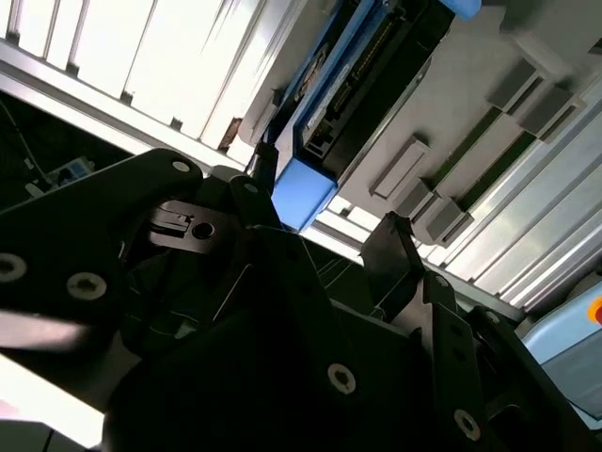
Assess if the spot at (579, 174) is at a larger distance from the camera than the spot at (467, 51). Reply YES or NO.
Answer:
YES
Assess if the spot at (394, 58) is at a larger distance from the camera than the spot at (16, 155). Reply YES or NO.
Answer:
NO
Assess if the spot at (581, 385) is at a larger distance from the camera than the spot at (227, 326). Reply YES or NO.
Answer:
YES
